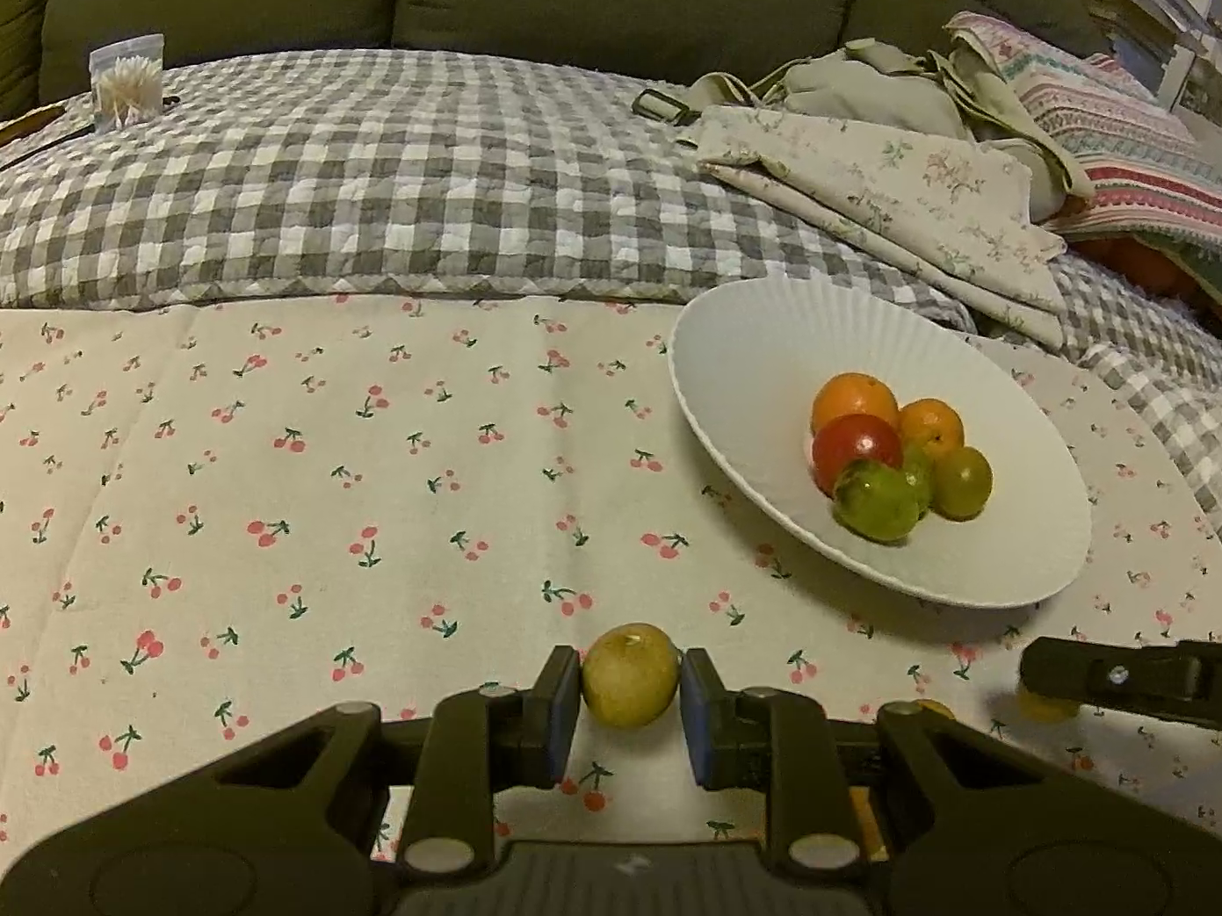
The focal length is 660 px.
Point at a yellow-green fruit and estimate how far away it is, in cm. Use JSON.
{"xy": [632, 665], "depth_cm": 15.3}
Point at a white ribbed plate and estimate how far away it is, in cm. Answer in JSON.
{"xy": [754, 348], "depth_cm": 31.0}
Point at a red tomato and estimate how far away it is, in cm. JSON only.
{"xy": [856, 436], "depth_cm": 25.3}
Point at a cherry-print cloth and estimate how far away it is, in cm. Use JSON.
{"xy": [207, 526], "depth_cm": 21.5}
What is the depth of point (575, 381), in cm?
30.4
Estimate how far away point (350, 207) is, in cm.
31.2
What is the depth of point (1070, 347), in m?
0.431
